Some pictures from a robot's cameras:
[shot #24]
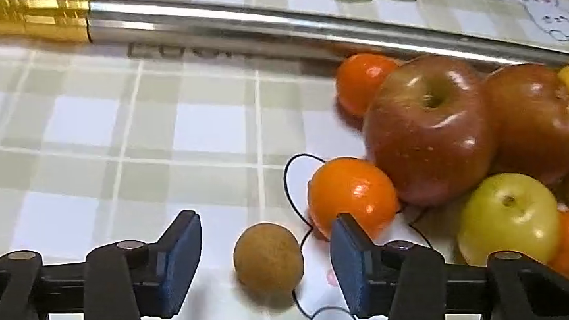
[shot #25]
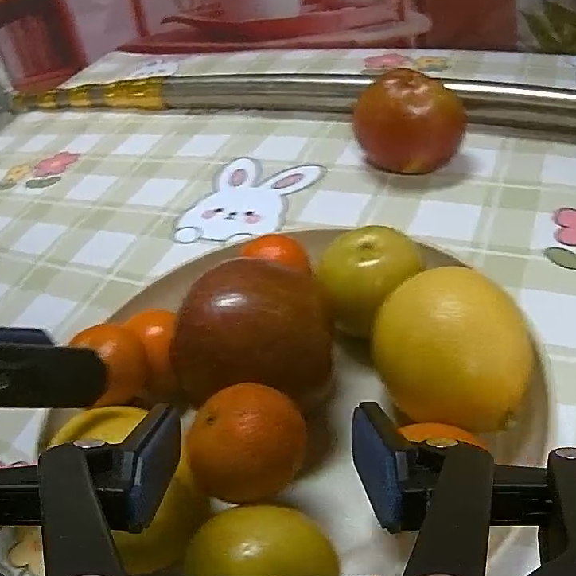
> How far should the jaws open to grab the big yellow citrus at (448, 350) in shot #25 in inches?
2.1 inches.
